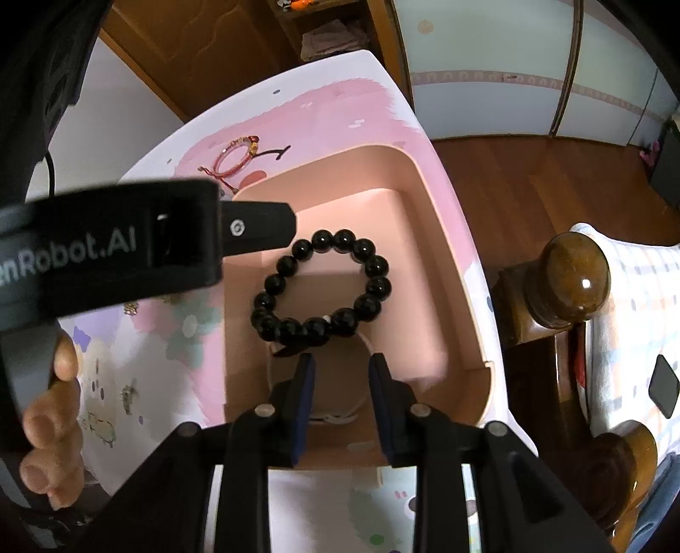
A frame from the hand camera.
which is nearer, pixel (340, 266) or pixel (466, 140)
Answer in a sentence.
The nearer one is pixel (340, 266).

What's the z-distance of pixel (188, 350) from the camera? Tell me briefly.
19.8 cm or so.

Depth order question: does pixel (389, 88) come after pixel (457, 319) going away from the camera?
Yes

